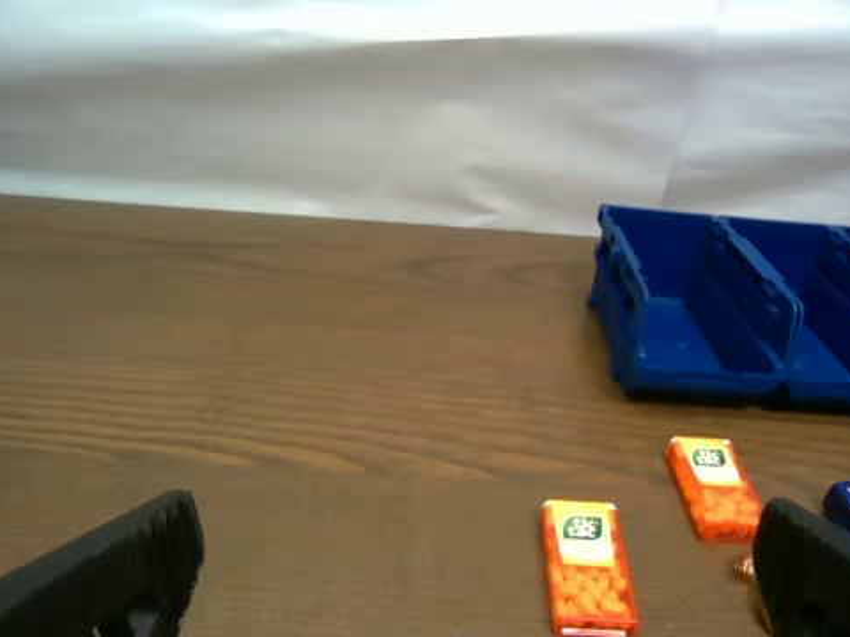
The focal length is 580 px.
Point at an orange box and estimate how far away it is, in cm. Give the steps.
Position in the image: (587, 556)
Edge pixels: (548, 573), (627, 564)
Size in the image = sqrt((627 - 548)**2 + (573 - 564)**2) = 80 px
Actual size ~ 3.8 cm
Depth = focal length * actual size / size in the image = 580 * 3.8 / 80 = 27.6 cm
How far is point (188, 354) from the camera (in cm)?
40.1
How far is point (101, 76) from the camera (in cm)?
54.7
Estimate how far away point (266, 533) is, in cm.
28.6
